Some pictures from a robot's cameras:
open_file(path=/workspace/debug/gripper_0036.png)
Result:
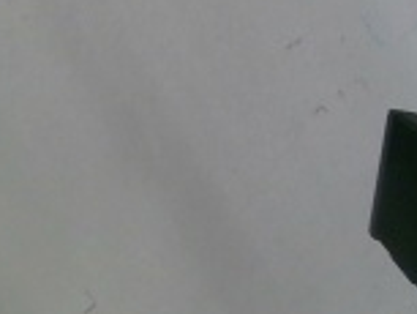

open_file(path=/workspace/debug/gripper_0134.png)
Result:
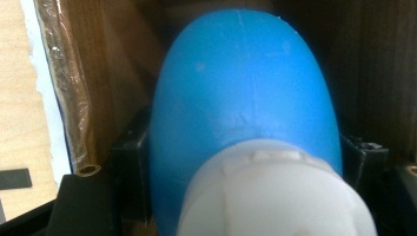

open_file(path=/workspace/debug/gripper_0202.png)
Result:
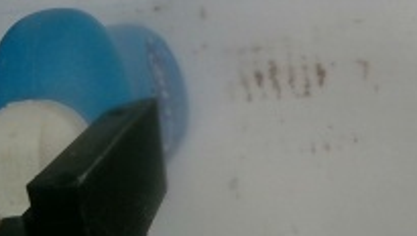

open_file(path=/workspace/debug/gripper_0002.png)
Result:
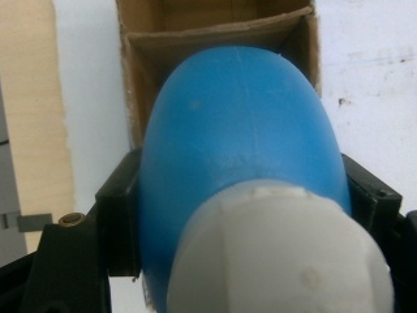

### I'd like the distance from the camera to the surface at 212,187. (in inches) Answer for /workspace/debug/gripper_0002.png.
2.7 inches

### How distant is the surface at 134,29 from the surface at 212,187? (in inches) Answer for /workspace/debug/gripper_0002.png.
5.2 inches

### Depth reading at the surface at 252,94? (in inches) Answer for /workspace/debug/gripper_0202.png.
12.6 inches

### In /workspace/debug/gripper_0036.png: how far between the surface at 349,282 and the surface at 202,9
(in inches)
4.7 inches

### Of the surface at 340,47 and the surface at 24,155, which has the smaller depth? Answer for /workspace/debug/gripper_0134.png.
the surface at 340,47

